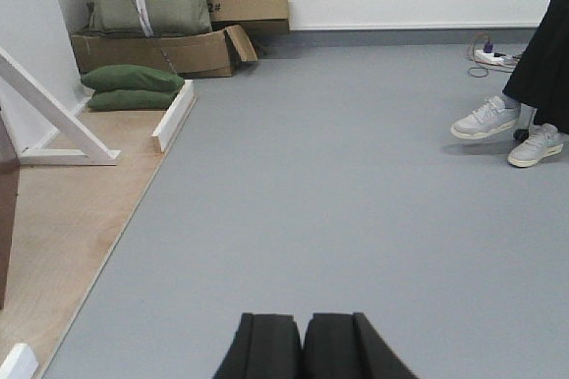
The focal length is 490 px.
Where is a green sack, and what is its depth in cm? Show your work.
Pixel: (124, 76)
Edges: (83, 77), (182, 79)
Apparent size = sqrt((182 - 83)^2 + (79 - 77)^2) = 99 px
True size ≈ 47.4 cm
Distance from the camera = focal length * true size / apparent size = 490 * 47.4 / 99 = 234.6 cm
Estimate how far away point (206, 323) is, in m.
1.307
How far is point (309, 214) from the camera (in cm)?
171.0
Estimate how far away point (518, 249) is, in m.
1.525
